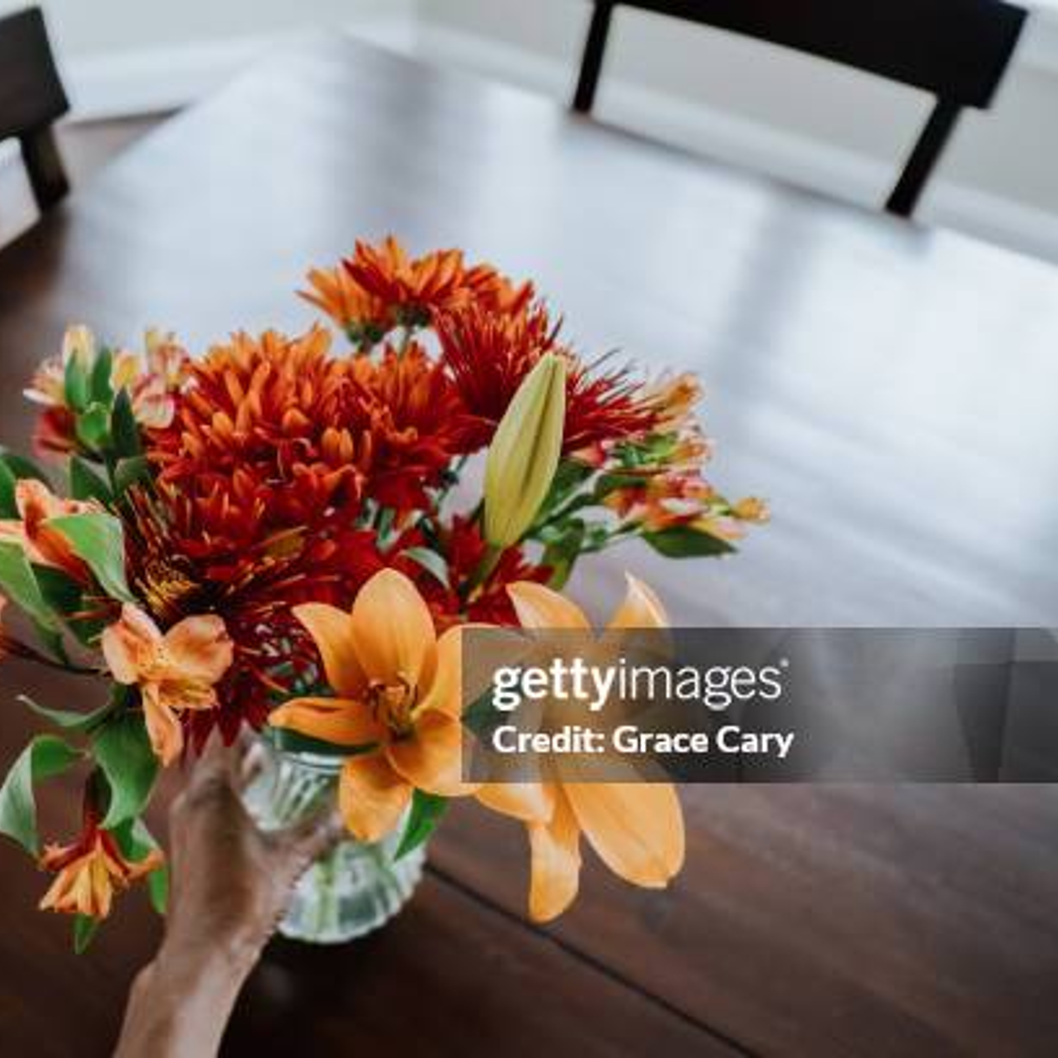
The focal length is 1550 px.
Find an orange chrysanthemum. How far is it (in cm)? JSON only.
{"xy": [405, 289], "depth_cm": 75.1}
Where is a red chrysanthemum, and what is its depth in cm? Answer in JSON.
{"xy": [237, 595], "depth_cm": 63.3}
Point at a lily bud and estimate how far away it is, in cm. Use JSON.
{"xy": [525, 452], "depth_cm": 62.9}
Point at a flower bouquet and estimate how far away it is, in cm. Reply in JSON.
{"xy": [315, 574], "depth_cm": 64.0}
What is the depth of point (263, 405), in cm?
63.6
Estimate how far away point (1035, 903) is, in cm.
94.6
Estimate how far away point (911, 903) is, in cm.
94.7
